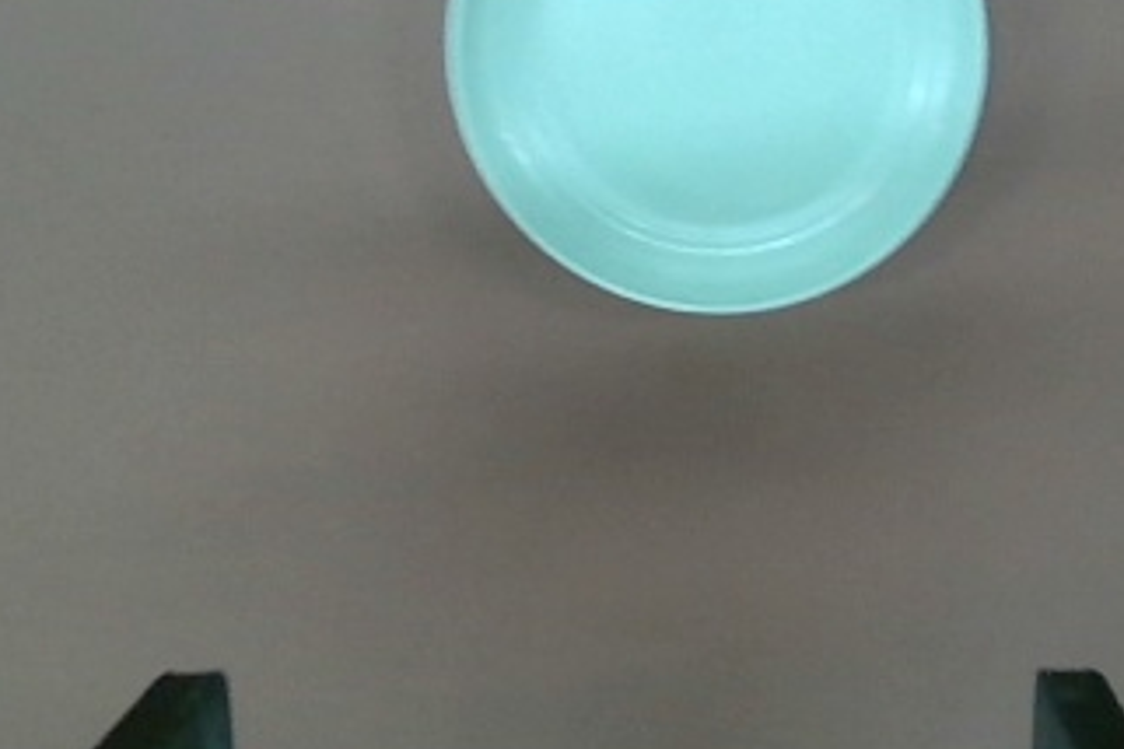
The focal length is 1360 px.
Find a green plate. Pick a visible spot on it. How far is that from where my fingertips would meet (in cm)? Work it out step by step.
Where the fingertips would meet: pixel (636, 699), depth ≈ 16.4 cm
Green plate: pixel (723, 47), depth ≈ 51.8 cm
Ahead = object depth - fingertip depth = 51.8 - 16.4 = 35.4 cm
Right of the fingertips ≈ 1.1 cm
Down from the fingertips ≈ -11.5 cm
Total distance = √(ahead² + right² + down²) = √(35.4² + 1.1² + (-11.5)²) = 37.2 cm
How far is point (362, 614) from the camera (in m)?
0.577
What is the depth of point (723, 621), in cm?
57.8
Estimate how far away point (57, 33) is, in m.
0.521
